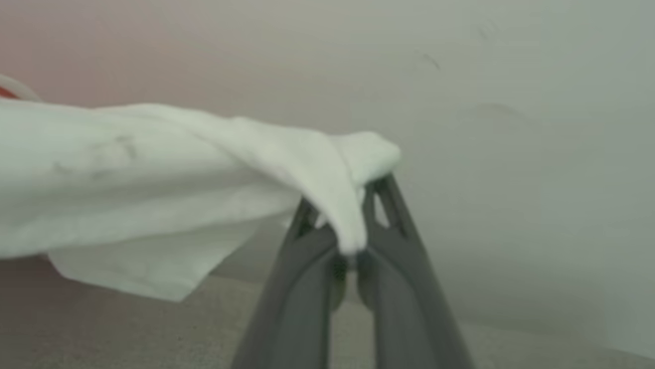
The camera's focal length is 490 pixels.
the spot at (570, 96) depth (from camera): 299 millimeters
farther from camera (the spot at (651, 124) vs the spot at (593, 269)): the spot at (593, 269)
larger camera distance the spot at (128, 315) or the spot at (637, 316): the spot at (637, 316)
estimated depth of the spot at (303, 112): 338 millimeters
